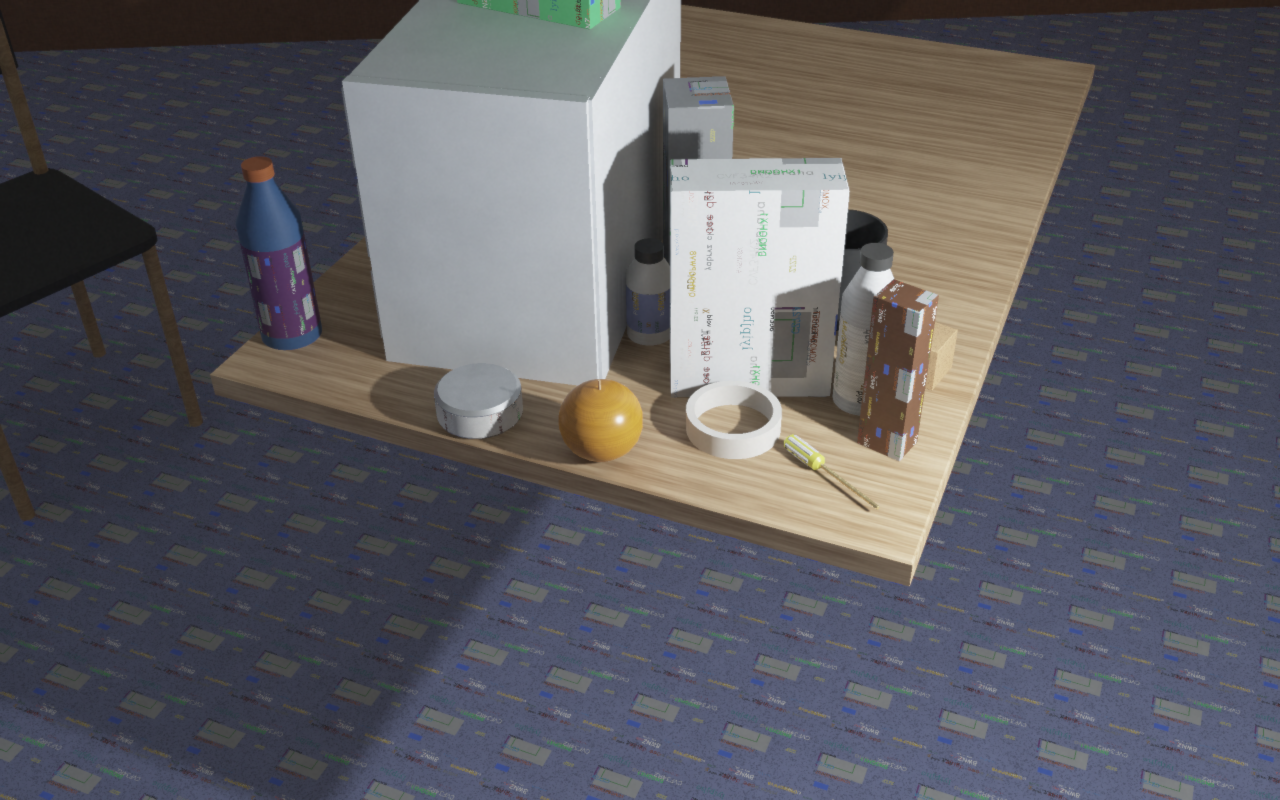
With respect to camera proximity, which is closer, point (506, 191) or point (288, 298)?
point (506, 191)

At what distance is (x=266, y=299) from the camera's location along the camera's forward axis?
1377mm

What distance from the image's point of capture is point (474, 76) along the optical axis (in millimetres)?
1212

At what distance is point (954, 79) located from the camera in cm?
192.7

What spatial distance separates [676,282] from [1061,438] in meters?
1.702

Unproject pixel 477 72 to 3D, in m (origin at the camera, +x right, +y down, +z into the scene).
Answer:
(-0.148, -0.299, 1.219)

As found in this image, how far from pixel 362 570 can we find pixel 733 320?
54.13 inches

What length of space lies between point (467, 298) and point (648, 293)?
18.7 cm

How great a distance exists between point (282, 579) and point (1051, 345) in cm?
172.6

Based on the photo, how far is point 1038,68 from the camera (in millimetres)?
1954

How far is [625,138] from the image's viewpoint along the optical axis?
1.320 meters

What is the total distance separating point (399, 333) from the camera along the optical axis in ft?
4.499

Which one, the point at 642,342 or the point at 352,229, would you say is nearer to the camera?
the point at 642,342

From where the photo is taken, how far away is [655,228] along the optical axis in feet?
5.032

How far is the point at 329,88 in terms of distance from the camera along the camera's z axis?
4.109 meters

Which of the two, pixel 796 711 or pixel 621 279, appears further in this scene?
pixel 796 711

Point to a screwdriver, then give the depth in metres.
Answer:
[818, 462], 1.241 metres

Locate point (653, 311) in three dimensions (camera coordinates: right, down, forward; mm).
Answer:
(14, -92, 1388)
